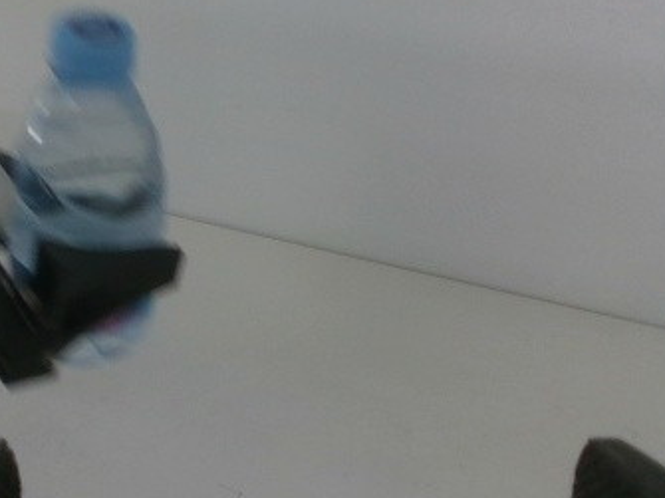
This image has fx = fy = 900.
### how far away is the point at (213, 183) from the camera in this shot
68.2cm.

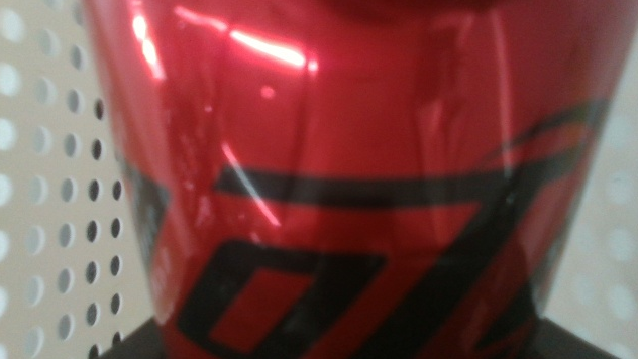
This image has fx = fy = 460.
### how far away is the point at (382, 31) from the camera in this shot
22.8cm.

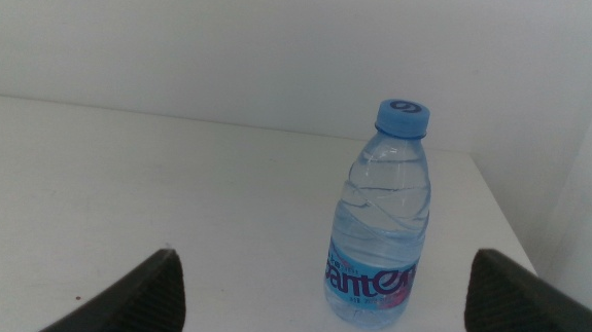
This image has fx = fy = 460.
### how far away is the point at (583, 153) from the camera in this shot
61.8cm.

